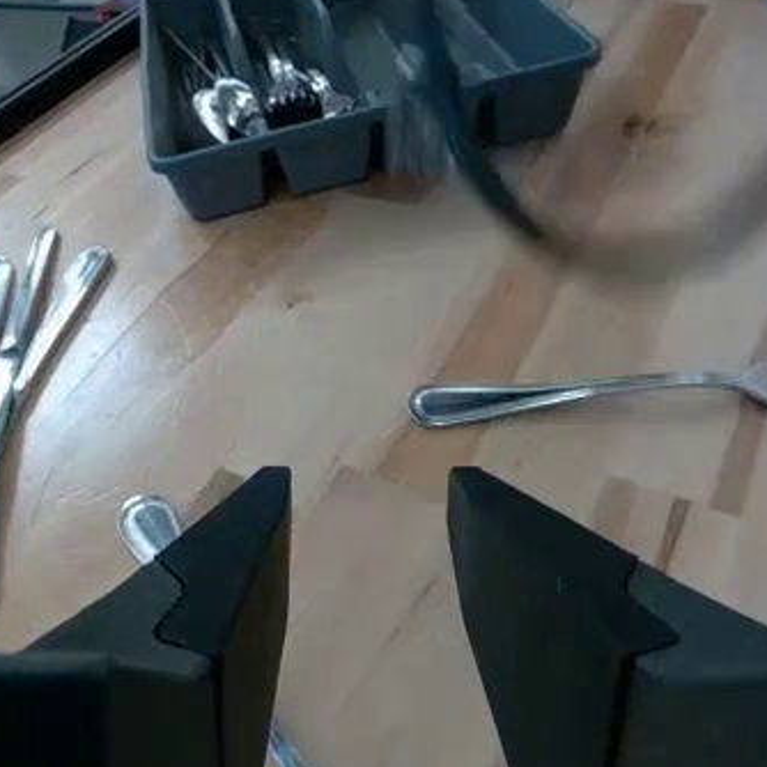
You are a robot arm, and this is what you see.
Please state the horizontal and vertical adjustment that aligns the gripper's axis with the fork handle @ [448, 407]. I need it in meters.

Right by 0.045 m; down by 0.056 m.

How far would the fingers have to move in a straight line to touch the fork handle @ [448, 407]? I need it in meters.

About 0.184 m.

